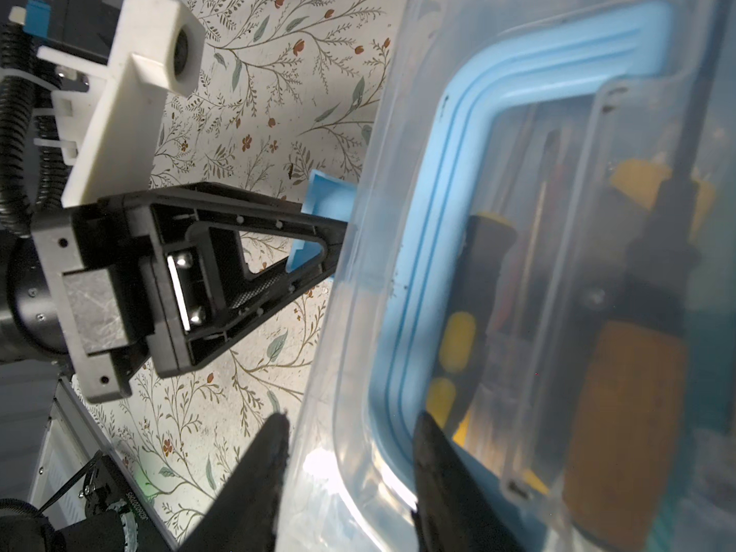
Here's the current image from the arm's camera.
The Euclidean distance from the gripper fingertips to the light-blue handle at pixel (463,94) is 9.4 cm.
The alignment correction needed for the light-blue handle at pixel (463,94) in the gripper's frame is 3.4 cm to the right and 7.7 cm up.
